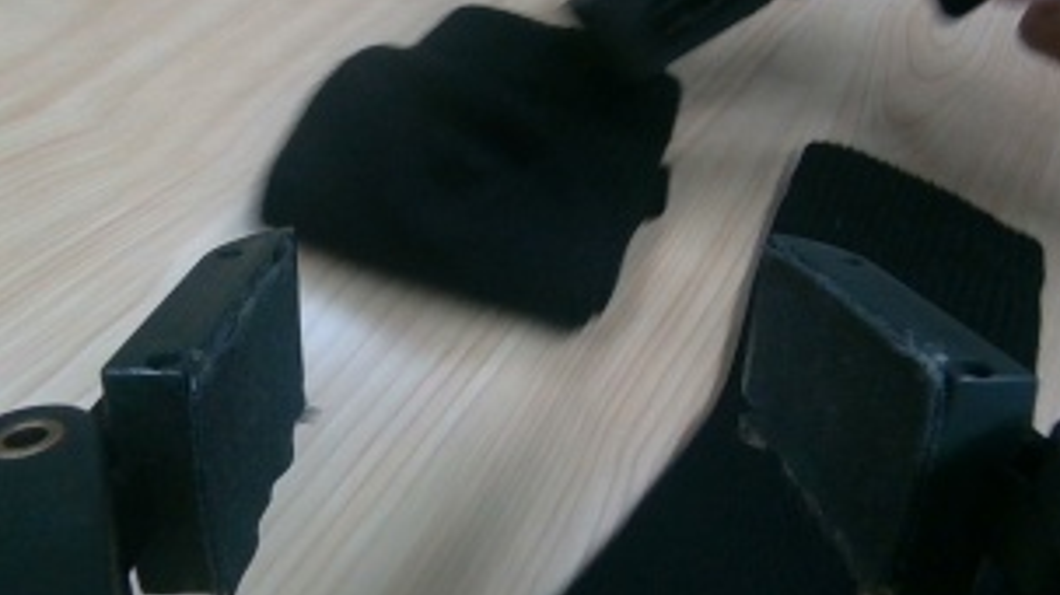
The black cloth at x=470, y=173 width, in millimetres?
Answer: About 99 mm
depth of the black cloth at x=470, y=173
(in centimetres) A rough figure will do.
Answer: About 20 cm
